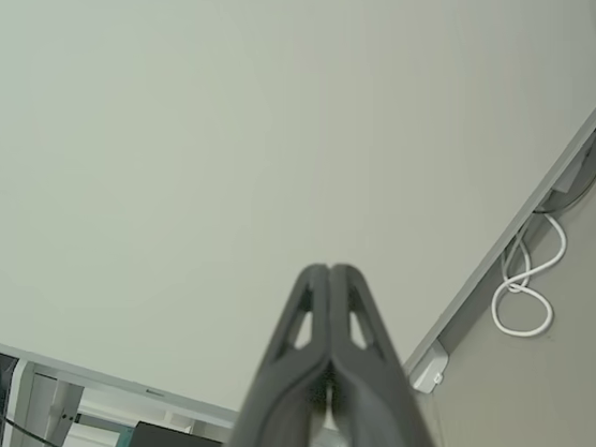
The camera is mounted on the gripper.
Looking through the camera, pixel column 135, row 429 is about 217.2 cm away.
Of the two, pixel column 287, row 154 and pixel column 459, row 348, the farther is pixel column 459, row 348.
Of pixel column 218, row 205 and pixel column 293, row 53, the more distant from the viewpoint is pixel column 218, row 205.
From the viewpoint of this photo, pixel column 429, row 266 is 87.1 cm away.
